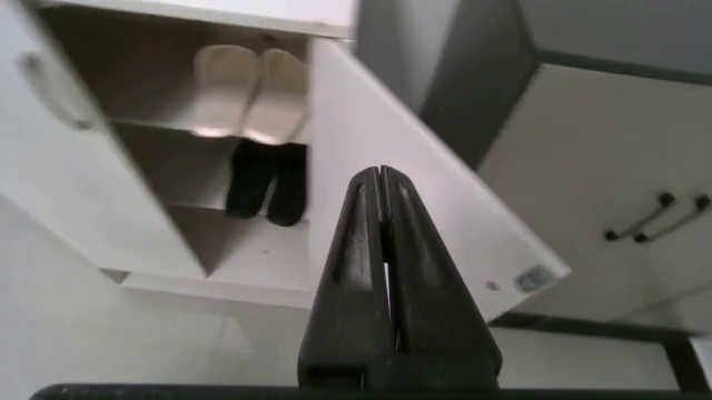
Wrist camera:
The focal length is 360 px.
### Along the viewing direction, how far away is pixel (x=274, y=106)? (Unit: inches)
about 21.7 inches

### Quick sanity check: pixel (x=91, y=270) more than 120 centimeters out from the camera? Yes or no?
no

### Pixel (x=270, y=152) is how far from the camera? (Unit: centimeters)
about 76.5 centimeters

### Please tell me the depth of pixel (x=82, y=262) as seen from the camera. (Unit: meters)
about 0.955 meters

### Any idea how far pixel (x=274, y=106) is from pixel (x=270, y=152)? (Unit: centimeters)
about 22.6 centimeters

